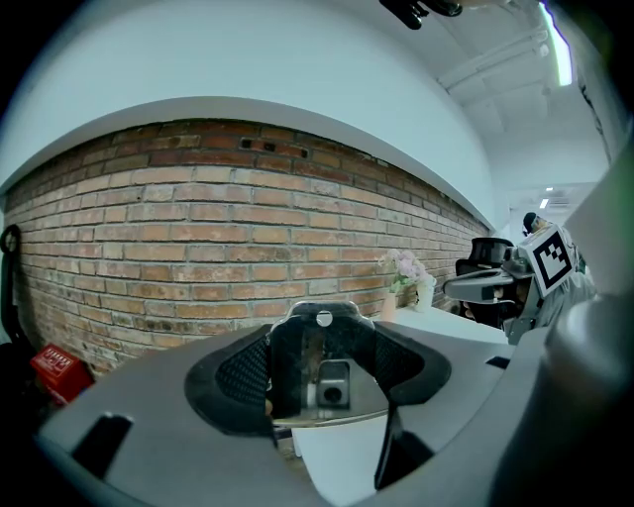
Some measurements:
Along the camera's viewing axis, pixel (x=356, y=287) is 565 mm out.
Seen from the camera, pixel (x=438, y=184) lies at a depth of 650 mm.
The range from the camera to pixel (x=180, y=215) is 330 mm.
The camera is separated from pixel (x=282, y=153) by 426 mm.
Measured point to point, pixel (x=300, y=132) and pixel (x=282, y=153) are 117 mm apart.
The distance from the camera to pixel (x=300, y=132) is 439 mm.
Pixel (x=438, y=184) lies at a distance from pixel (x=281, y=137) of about 818 mm.
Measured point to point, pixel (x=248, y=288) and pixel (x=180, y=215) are 292 mm apart.
